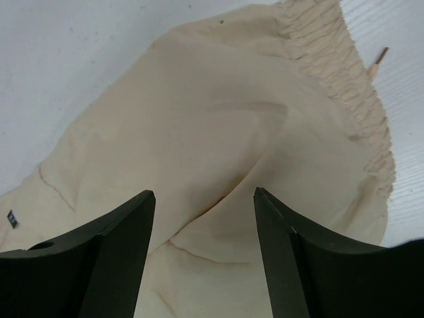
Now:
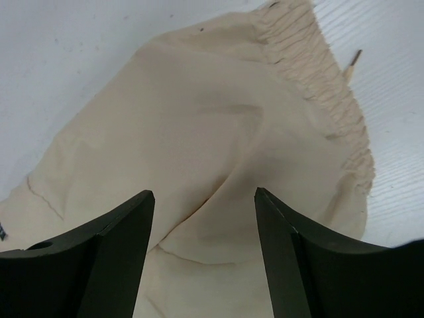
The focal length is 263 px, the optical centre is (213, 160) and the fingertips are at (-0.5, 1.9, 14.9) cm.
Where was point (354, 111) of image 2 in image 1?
[377, 112]
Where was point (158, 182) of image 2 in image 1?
[169, 178]
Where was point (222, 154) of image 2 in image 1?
[238, 149]
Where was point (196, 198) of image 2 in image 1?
[211, 195]
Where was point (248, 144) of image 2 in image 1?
[267, 142]
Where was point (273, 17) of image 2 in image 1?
[297, 10]
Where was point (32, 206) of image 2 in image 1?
[44, 196]
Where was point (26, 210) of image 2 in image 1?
[37, 199]
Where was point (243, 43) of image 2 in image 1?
[264, 37]
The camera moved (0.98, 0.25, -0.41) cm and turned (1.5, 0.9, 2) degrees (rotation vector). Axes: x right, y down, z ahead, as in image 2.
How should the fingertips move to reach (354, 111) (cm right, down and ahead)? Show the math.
Same point in image 1: (377, 112)
Lens distortion: small
With the camera's turn undone = (377, 112) rotated by (-1.5, -0.9, -2) degrees = (369, 114)
Disparity in x = 369 - 354 = 15 px
Pixels from centre = 369 - 213 = 156 px
Depth = (focal length × move right - pixels from centre × move ahead) / disparity = (263 × 0.98 - 156 × (-0.41)) / 15 = (257.74 - (-63.96)) / 15 = 321.7 / 15 = 21.4 cm
Right of the camera = (x - centre x) × depth / focal length = (354 - 213) × 21.4 / 263 = 11.5 cm
Down from the camera = (y - centre y) × depth / focal length = (111 - 160) × 21.4 / 263 = -4.0 cm
Offset = (right, down, depth) - fingertips = (11.5, -4.0, 21.4) - (-0.5, 1.9, 14.9) = (12.0, -5.9, 6.5) cm
If I closed now, would that point be between the fingertips? no
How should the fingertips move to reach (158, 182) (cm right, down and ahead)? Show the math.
Same point in image 1: (169, 178)
Lens distortion: small
With the camera's turn undone = (169, 178) rotated by (-1.5, -0.9, -2) degrees = (165, 187)
Disparity in x = 165 - 158 = 7 px, too small to triangulate
Estimated depth ≈ 23.3 cm
Right of the camera = (x - centre x) × depth / focal length = (158 - 213) × 23.3 / 263 = -4.9 cm
Down from the camera = (y - centre y) × depth / focal length = (182 - 160) × 23.3 / 263 = 1.9 cm
Offset = (right, down, depth) - fingertips = (-4.9, 1.9, 23.3) - (-0.5, 1.9, 14.9) = (-4.4, 0.0, 8.4) cm
If I closed now, would that point be between the fingertips? no
